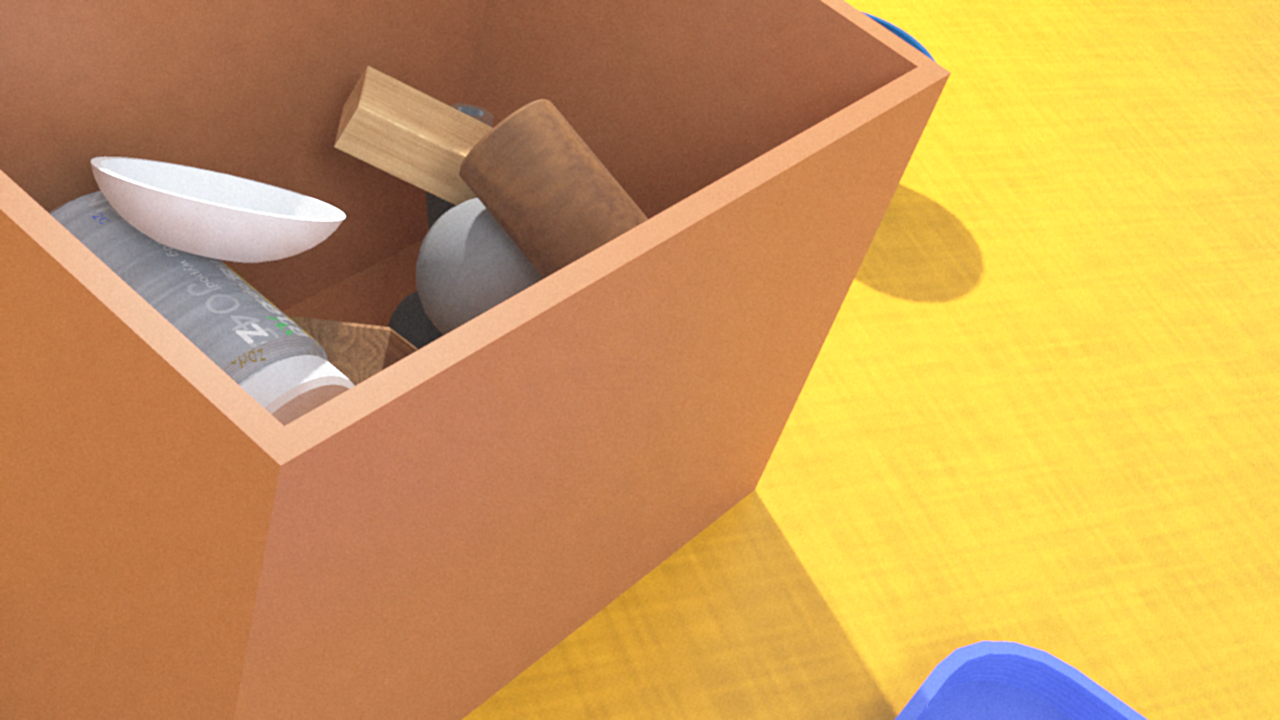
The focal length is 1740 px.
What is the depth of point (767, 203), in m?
0.534
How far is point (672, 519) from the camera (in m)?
0.671
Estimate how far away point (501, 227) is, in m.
0.603
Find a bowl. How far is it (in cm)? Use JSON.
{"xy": [209, 219], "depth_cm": 51.2}
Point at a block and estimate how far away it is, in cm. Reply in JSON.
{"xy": [409, 135], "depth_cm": 62.2}
